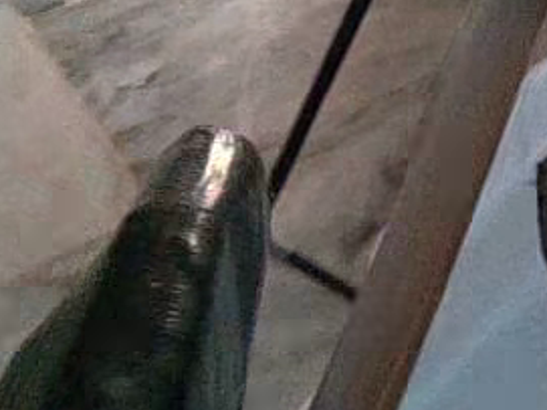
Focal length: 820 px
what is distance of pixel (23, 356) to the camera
It's about 3 in away.
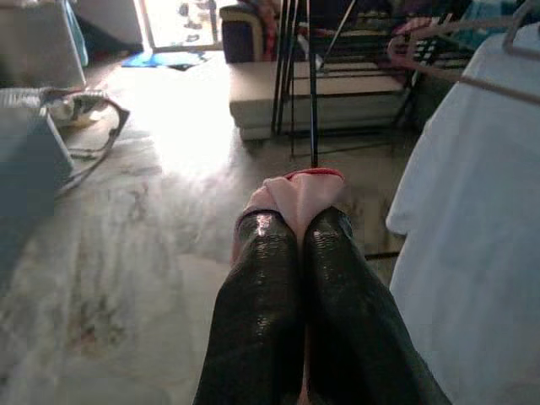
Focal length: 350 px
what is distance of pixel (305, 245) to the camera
It's about 3 in away.
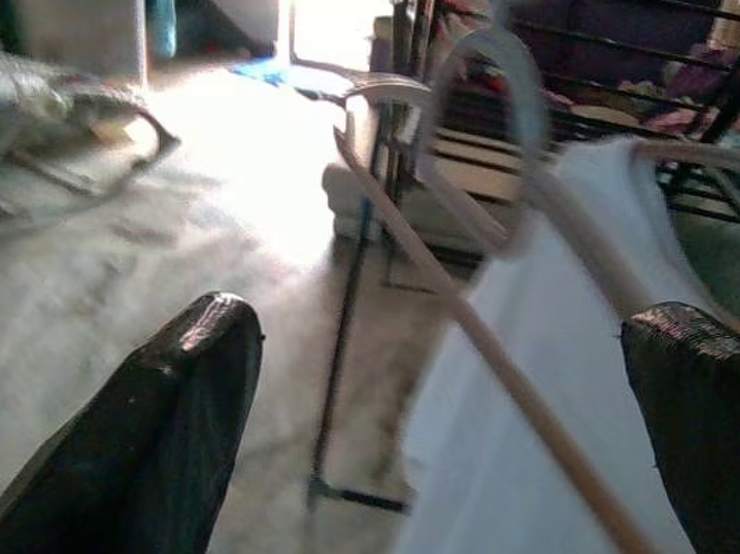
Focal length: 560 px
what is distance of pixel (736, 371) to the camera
It's about 3 in away.
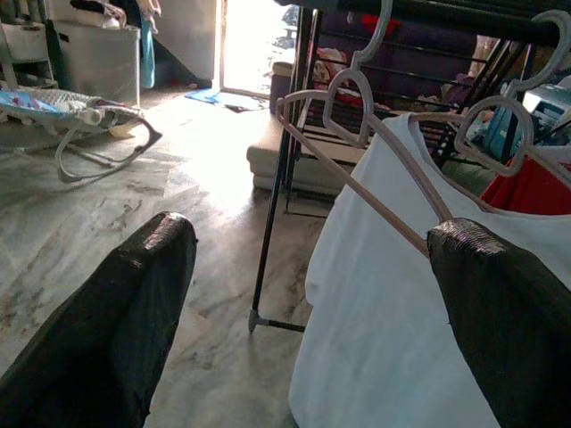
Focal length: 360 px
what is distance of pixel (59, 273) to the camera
It's about 39 in away.
